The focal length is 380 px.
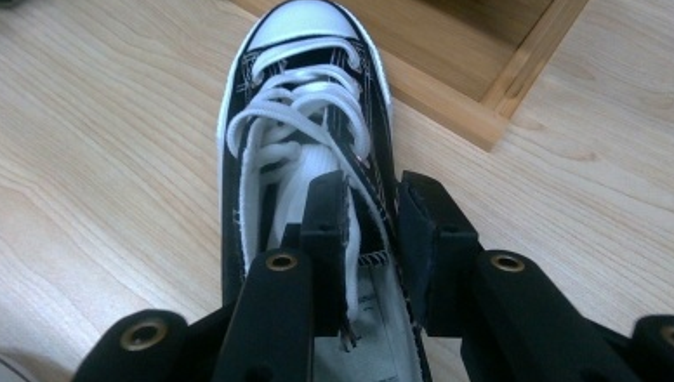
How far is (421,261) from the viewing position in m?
0.084

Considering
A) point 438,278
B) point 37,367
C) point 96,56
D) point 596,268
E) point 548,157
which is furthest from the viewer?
point 96,56

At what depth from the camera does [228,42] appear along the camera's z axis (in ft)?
0.824

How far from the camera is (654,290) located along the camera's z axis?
0.626ft

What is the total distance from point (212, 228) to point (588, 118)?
232mm

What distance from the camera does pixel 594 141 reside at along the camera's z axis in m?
0.226

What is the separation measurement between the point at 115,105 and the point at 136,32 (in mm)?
61

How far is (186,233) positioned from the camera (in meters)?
0.196

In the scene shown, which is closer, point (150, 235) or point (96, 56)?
point (150, 235)

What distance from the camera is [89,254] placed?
19.1cm

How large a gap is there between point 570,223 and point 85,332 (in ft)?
0.822

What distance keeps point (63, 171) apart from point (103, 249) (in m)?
0.056

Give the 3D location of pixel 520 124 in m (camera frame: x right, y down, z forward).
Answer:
(0.111, -0.041, 0.229)

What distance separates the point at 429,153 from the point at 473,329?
0.512ft

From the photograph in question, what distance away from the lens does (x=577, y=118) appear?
0.232 m

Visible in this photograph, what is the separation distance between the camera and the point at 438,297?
8.0 cm

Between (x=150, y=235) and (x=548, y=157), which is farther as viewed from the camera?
(x=548, y=157)

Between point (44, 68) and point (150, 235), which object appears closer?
point (150, 235)

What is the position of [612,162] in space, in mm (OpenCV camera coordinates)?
(161, -17, 220)

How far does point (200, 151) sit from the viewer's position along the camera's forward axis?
0.710 feet

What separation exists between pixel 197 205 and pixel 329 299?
0.477 feet

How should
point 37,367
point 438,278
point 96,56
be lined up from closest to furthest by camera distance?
1. point 438,278
2. point 37,367
3. point 96,56

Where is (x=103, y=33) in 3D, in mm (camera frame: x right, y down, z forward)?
(-159, -107, 252)
